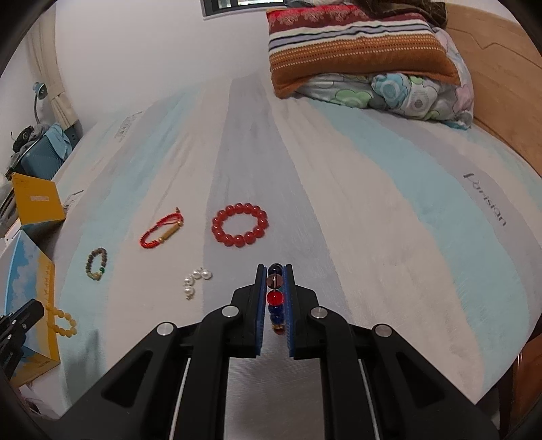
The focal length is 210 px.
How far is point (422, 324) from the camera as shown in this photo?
159mm

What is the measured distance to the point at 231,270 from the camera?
0.227 meters

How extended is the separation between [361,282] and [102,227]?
440mm

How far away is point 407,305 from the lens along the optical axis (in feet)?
0.578

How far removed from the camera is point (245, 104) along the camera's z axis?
0.650 m

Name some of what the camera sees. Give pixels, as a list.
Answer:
- multicolour bead bracelet [275, 300]

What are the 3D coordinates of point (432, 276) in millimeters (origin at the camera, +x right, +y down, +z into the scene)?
(184, 66, 190)

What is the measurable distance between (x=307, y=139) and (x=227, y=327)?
16.95 inches

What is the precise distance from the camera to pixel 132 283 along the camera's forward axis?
0.217 metres

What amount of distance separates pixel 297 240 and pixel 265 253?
1.64 inches

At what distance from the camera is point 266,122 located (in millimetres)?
526

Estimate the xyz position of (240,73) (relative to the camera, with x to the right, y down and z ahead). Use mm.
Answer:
(-191, -772, 889)

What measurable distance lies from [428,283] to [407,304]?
1.62 inches

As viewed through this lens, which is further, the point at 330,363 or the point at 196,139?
the point at 196,139

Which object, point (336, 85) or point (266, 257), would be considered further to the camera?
point (336, 85)

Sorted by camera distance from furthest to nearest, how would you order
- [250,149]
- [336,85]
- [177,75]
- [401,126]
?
[177,75] → [336,85] → [401,126] → [250,149]

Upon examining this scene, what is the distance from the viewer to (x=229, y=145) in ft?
1.474

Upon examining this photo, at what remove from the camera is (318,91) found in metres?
0.623
